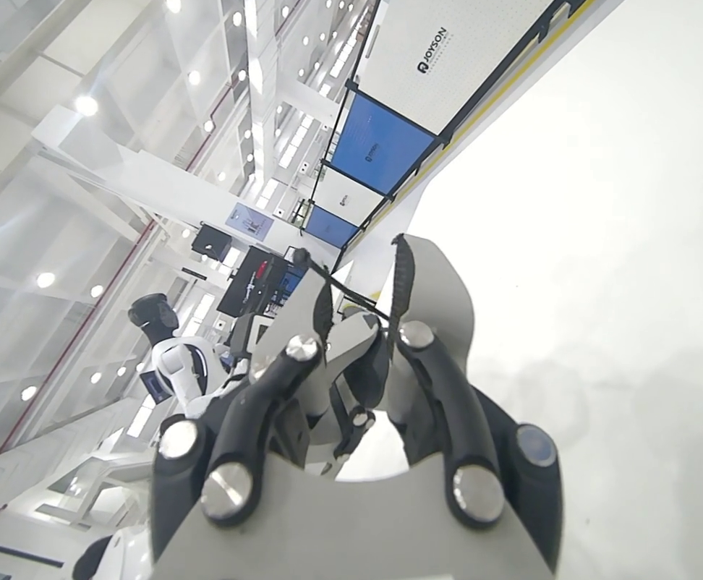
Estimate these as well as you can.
- Tell me the distance between the camera and point (273, 95). Answer in a sentence.
- It's roughly 6.13 m from the lens.
- Tell me the distance between the camera and point (197, 202). Answer in a sentence.
- It's roughly 5.09 m from the lens.
- Tell me the distance between the camera and point (80, 291). Answer in a sentence.
- It's roughly 5.85 m from the lens.
- Tell me the distance between the camera and point (659, 133). Answer in a sentence.
- It's roughly 0.20 m from the lens.
